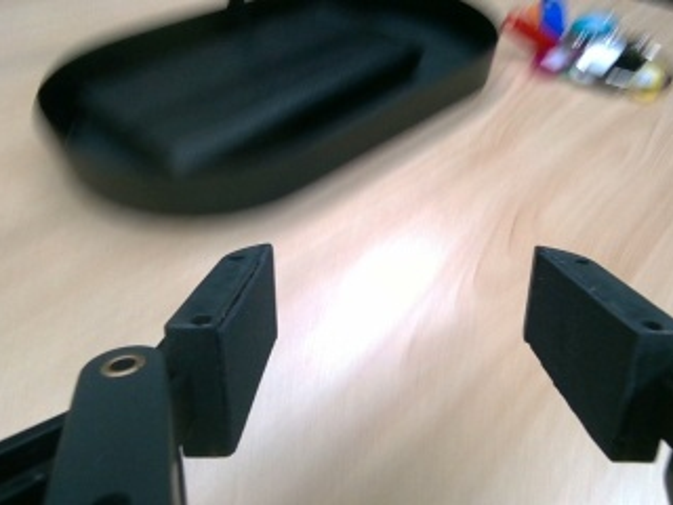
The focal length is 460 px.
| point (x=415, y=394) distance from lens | 16.0 centimetres |
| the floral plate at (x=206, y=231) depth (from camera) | Not in the image |
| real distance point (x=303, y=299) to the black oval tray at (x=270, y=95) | 12.8 centimetres |
